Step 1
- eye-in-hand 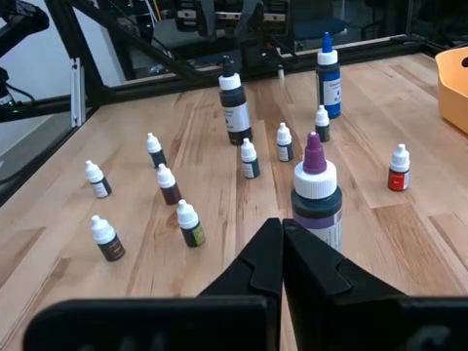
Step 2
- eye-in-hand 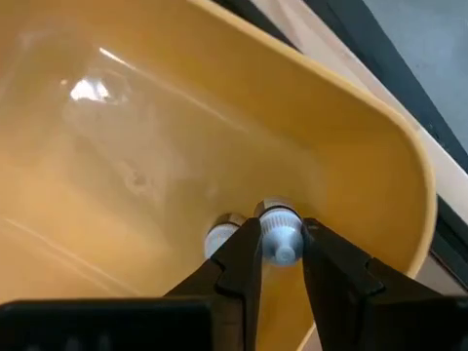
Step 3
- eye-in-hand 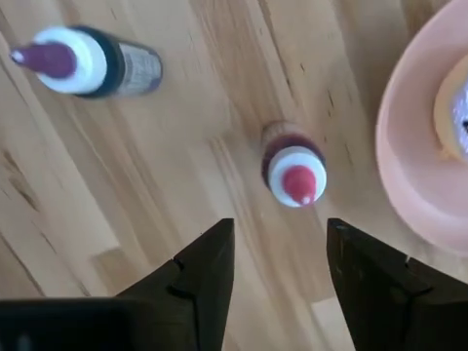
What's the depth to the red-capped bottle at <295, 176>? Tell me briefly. I'd say 6 inches.
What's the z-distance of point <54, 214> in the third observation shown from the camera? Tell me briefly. Depth: 11 inches.
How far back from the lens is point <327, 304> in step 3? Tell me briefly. It's about 11 inches away.
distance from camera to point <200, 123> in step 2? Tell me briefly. Approximately 6 inches.
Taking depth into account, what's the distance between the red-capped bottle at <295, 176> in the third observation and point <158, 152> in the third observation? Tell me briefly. 5 inches or so.
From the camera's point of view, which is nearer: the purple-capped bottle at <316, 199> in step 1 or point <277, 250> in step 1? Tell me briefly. That's point <277, 250> in step 1.
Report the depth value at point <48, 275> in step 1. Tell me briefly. 12 inches.
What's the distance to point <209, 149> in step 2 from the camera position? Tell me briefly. Somewhere near 6 inches.
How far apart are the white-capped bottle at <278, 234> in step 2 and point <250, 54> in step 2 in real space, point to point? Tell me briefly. Somewhere around 2 inches.
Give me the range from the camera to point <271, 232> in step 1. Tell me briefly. 4 inches or so.
